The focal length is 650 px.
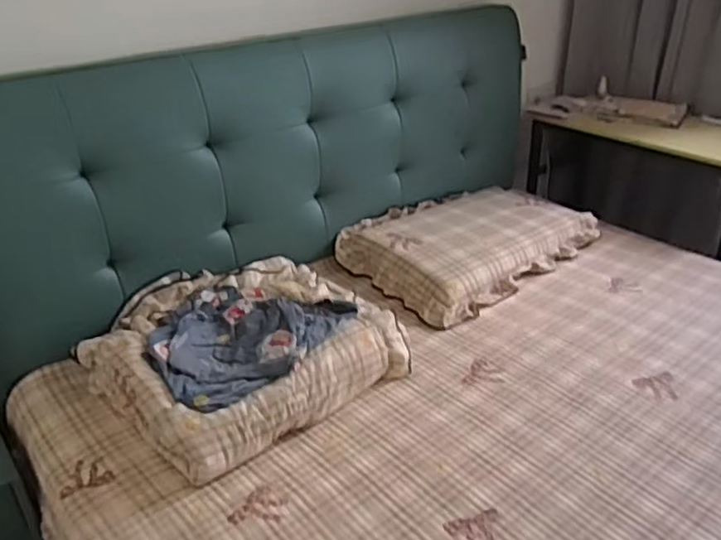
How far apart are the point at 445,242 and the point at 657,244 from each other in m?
0.696

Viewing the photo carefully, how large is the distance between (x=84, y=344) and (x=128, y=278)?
0.192m

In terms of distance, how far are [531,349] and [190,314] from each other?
787 mm

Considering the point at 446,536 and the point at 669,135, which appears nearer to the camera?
the point at 446,536

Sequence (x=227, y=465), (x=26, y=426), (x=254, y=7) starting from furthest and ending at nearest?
1. (x=254, y=7)
2. (x=26, y=426)
3. (x=227, y=465)

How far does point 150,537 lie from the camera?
3.632 feet

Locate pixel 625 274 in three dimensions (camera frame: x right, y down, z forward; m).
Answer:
(0.738, 0.013, 1.812)

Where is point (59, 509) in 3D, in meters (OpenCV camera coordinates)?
(-0.557, 0.443, 1.202)

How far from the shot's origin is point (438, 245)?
69.44 inches

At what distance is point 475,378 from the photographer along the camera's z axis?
4.695 feet

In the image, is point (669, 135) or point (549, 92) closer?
point (669, 135)

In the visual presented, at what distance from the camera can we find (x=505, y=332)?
1582mm

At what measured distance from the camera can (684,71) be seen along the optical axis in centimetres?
226.3

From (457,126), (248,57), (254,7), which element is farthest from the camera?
(254,7)

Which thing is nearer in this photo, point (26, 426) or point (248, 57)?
point (26, 426)

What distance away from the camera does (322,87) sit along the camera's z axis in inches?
66.11

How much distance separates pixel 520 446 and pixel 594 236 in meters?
0.947

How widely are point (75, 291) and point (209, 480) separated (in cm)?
54.9

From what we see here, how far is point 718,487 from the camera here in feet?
3.789

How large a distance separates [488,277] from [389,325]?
0.390 metres

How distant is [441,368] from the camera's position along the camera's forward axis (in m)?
1.464

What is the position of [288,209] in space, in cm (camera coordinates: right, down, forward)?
(-18.9, -15.9, 171.6)

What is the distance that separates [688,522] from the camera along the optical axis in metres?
1.085
